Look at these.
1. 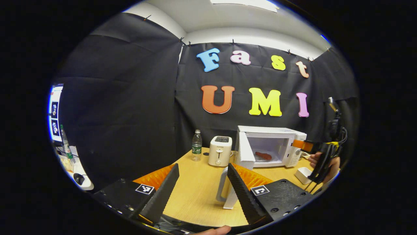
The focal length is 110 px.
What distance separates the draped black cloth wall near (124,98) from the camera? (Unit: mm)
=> about 551 millimetres
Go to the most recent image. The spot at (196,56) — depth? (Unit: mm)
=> about 970 millimetres
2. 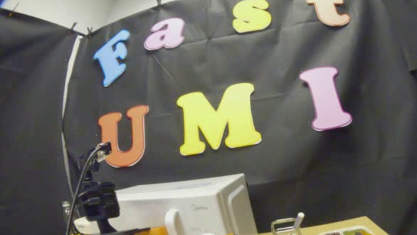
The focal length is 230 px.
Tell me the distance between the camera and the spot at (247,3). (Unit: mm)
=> about 1092 millimetres
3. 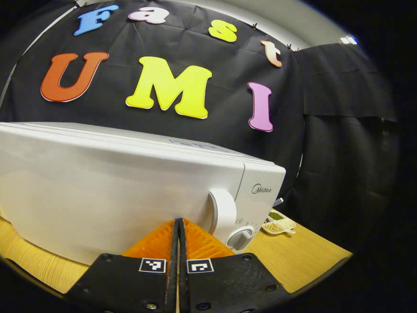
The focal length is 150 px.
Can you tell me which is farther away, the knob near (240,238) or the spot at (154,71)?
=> the spot at (154,71)
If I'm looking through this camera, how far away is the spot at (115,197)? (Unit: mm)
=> about 104 millimetres
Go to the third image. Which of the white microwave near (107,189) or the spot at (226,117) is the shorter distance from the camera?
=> the white microwave near (107,189)
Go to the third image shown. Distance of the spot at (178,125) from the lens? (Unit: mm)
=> about 590 millimetres
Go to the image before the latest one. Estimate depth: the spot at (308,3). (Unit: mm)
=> about 967 millimetres
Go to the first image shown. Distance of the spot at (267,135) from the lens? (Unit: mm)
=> about 448 millimetres
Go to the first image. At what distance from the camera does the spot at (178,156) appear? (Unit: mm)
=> about 990 millimetres
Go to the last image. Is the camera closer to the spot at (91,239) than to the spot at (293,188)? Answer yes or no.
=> yes
